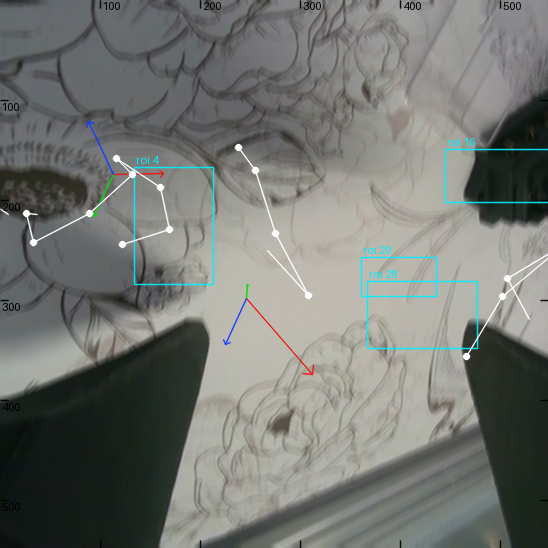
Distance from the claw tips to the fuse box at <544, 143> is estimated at 6 inches.
